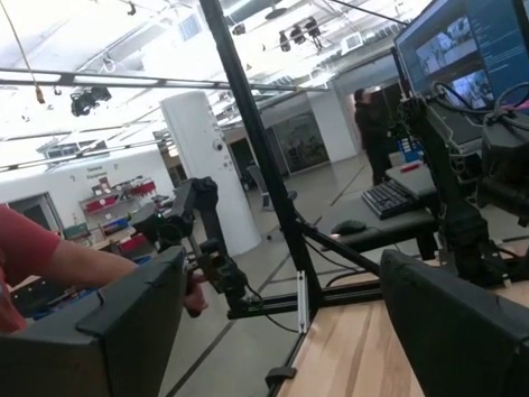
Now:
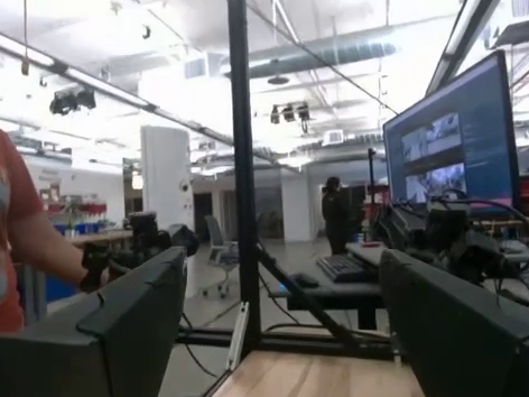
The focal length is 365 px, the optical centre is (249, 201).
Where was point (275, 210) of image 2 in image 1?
[313, 134]
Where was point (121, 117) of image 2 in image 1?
[138, 97]
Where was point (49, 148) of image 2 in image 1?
[85, 148]
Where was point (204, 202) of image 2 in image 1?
[241, 152]
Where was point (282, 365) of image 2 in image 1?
[347, 316]
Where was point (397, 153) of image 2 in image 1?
[415, 67]
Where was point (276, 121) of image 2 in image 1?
[287, 48]
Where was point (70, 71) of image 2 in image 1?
[77, 78]
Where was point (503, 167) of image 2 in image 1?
[526, 68]
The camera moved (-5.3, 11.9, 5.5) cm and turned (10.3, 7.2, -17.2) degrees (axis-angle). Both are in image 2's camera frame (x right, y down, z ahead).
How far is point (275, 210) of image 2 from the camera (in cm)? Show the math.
In image 1: (313, 134)
Lens distortion: small
With the camera's turn undone = (313, 134) rotated by (-10.3, -7.2, 17.2) degrees = (273, 214)
Shift in y = 214 - 210 = 4 px, too small to triangulate
Depth by eye ~ 554.1 cm
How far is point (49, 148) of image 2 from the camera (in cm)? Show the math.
In image 1: (85, 148)
Lens distortion: small
With the camera's turn undone = (85, 148) rotated by (-10.3, -7.2, 17.2) degrees = (46, 157)
Shift in y = 157 - 148 = 9 px, too small to triangulate
Depth by eye ~ 504.7 cm
